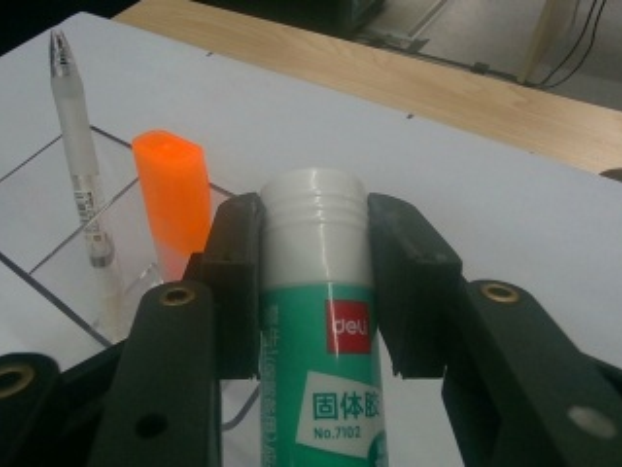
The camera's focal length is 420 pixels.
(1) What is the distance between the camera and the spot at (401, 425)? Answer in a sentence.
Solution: Measured from the camera, the spot at (401, 425) is 19.1 cm away.
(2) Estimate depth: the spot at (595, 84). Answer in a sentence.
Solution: From where the picture was taken, the spot at (595, 84) is about 140.3 cm away.
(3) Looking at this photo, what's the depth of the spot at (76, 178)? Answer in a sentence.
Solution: In camera coordinates, the spot at (76, 178) has a depth of 16.9 cm.
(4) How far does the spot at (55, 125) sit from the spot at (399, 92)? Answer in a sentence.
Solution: The real-world distance between the spot at (399, 92) and the spot at (55, 125) is approximately 29.4 cm.
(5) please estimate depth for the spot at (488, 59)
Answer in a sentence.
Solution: Seen from the camera, the spot at (488, 59) lies at a depth of 155.3 cm.
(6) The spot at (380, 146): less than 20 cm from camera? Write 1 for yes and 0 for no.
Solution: 0
